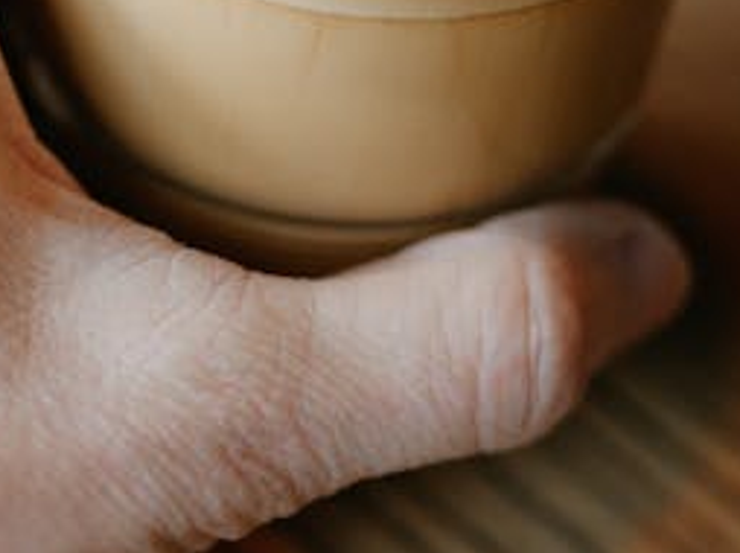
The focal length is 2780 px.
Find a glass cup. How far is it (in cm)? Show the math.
Position in the image: (324, 21)
Edges: (4, 10), (656, 33)
Apparent size = sqrt((656 - 4)**2 + (33 - 10)**2) = 652 px
Real size ~ 7.3 cm
Depth = focal length * real size / apparent size = 2780 * 7.3 / 652 = 31.1 cm
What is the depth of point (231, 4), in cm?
30.1
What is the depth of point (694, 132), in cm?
39.4
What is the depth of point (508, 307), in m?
0.306
